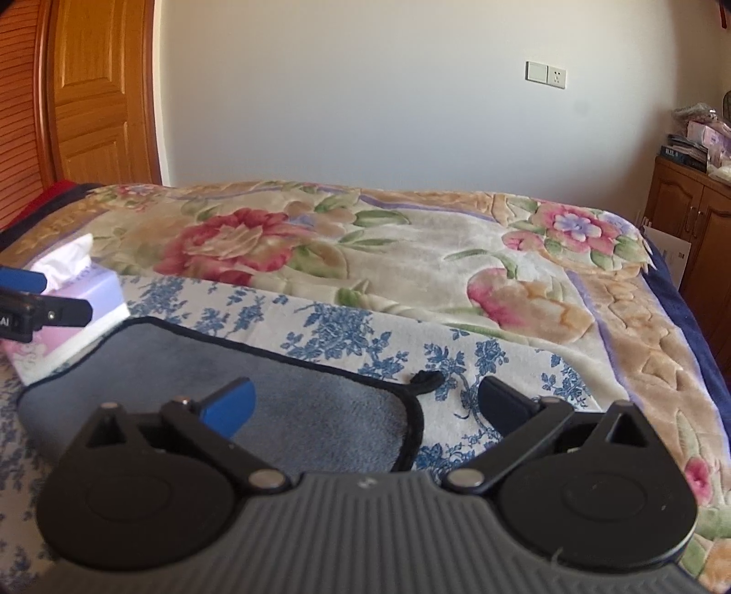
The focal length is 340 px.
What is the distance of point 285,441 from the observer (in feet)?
0.609

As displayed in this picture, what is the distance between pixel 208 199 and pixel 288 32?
3.297ft

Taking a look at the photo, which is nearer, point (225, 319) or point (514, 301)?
point (225, 319)

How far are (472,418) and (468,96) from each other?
1282mm

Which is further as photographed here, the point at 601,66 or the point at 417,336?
the point at 601,66

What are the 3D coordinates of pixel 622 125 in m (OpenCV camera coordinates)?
(1.043, -0.711, 0.949)

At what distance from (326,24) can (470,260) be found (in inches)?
50.08

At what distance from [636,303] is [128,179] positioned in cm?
198.0

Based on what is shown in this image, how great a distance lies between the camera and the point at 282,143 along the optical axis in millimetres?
1379

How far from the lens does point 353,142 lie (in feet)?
4.315

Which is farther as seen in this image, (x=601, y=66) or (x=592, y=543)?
(x=601, y=66)

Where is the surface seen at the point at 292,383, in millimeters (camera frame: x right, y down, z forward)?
(-53, 59, 230)

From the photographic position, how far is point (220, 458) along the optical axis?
61 mm

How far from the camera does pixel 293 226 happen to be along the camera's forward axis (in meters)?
0.552

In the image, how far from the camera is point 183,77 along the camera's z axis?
49.73 inches

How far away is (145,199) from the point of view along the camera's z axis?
0.711 meters

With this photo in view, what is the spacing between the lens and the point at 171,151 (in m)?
1.517
